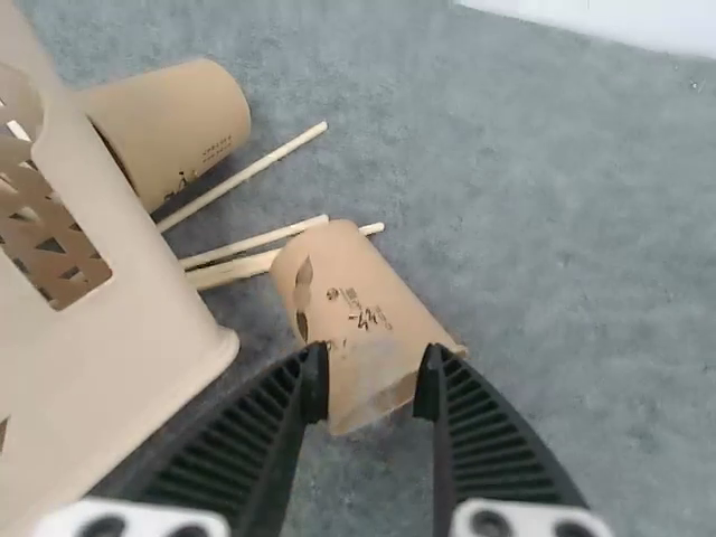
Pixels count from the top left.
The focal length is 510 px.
(1) i need the depth for point (671, 401)
Measure in inches.
Solution: About 12.0 inches.
(2) What distance is point (698, 329) from the camera at, in inches?
Solution: About 13.1 inches.
(3) Which is nearest the camera out of point (105, 508) and point (375, 505)?
Solution: Point (105, 508).
(4) From the camera's point of view, which is nearer: point (264, 360) or point (321, 100)?
Solution: Point (264, 360).
(5) Could you estimate how far point (445, 187) is from the camera, in inches?
Solution: About 13.3 inches.
